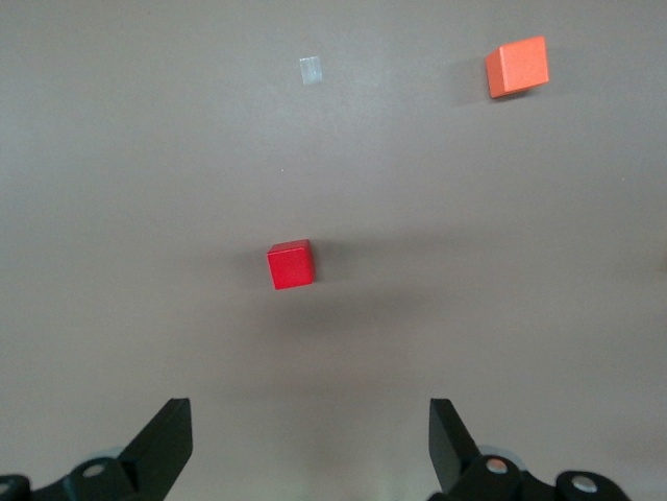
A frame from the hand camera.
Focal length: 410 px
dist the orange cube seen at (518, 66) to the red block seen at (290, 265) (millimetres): 344
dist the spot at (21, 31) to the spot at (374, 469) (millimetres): 754
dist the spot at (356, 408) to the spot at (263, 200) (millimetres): 331
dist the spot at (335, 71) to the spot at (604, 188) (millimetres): 373
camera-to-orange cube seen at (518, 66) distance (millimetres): 444
